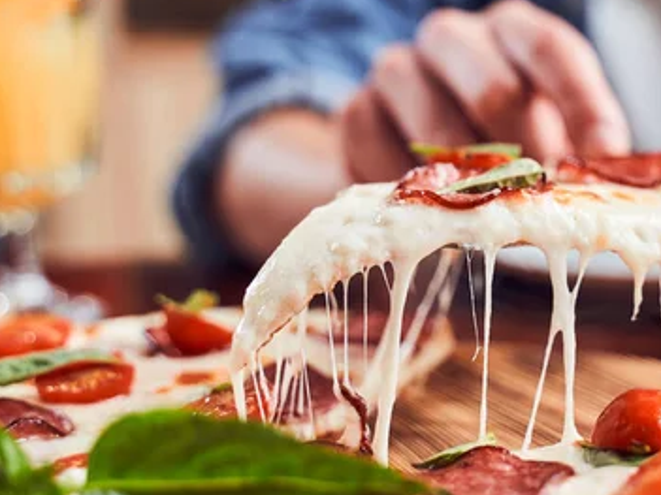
[request] Please, the length of the melted cheese string at (390, 358) (centimeters)? Return JSON.
[reply] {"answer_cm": 5}
[request] What's the z-distance of the melted cheese string at (390, 358) from the camera (centimeters)? Return JSON.
[reply] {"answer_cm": 41}
